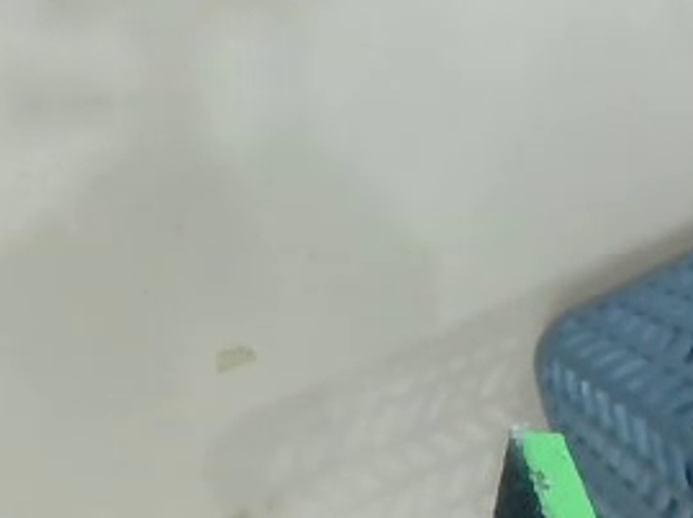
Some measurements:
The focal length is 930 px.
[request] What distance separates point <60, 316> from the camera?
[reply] I'd say 28.8 centimeters.
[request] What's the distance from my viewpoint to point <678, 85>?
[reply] Maybe 32.3 centimeters.
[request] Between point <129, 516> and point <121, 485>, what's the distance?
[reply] Just about 1.2 centimeters.
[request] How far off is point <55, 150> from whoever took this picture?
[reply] Somewhere near 27.7 centimeters.
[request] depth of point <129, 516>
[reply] Somewhere near 30.7 centimeters.
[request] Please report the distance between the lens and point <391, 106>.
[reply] About 29.9 centimeters from the camera.
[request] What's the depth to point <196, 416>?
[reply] 30.6 centimeters from the camera.
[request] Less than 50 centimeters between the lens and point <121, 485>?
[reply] Yes.
